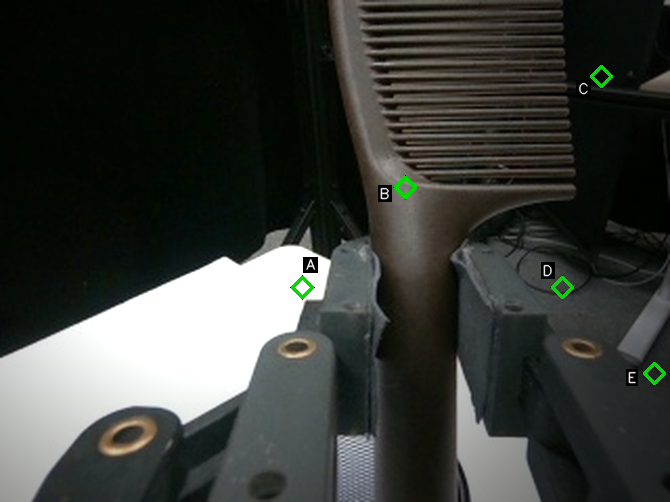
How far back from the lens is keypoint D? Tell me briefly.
I'd say 154.3 cm.
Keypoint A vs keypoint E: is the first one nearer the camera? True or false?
True.
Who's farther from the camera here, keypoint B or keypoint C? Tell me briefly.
Keypoint C lies farther out.
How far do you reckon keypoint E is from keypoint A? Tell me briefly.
It comes to 114.5 cm.
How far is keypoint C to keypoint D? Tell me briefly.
I'd say 70.3 cm.
